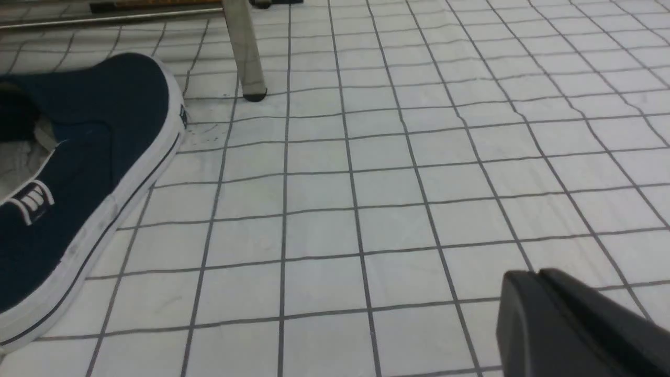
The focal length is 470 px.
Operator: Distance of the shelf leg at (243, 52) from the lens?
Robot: Around 39.6 cm
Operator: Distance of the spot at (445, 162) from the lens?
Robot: Around 35.4 cm
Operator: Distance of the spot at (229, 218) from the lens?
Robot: Around 32.2 cm
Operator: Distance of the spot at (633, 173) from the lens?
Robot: Around 33.5 cm
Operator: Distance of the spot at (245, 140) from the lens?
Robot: Around 38.7 cm
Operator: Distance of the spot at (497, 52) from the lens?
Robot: Around 47.5 cm
